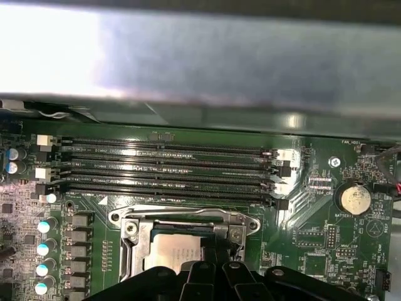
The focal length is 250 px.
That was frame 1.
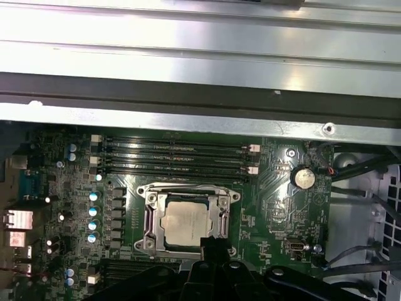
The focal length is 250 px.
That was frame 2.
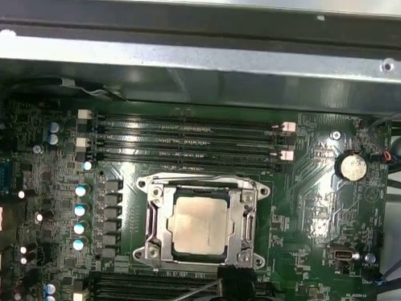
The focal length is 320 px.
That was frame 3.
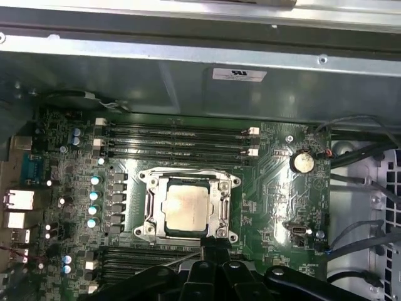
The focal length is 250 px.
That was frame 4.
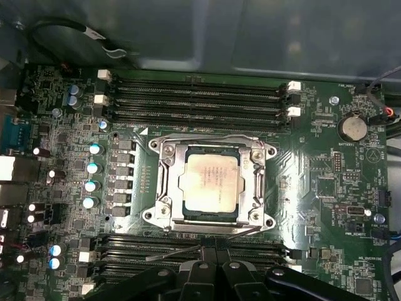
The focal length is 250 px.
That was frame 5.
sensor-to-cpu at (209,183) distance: 19 cm
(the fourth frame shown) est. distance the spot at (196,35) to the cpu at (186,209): 17 cm
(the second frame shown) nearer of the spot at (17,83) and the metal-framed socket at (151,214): The spot at (17,83)
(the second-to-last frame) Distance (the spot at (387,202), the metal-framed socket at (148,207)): 25 cm
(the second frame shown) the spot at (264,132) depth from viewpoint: 10 cm
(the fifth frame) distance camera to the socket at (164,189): 19 cm
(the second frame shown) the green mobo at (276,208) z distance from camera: 25 cm
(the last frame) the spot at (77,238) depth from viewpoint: 19 cm
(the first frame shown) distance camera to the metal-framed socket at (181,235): 16 cm
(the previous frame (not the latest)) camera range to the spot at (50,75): 17 cm
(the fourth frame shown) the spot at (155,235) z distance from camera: 25 cm
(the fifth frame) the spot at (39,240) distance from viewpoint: 19 cm
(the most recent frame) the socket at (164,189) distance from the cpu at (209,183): 4 cm
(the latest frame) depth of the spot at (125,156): 19 cm
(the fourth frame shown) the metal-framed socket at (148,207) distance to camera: 25 cm
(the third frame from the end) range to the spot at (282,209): 25 cm
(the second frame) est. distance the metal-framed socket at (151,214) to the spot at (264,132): 18 cm
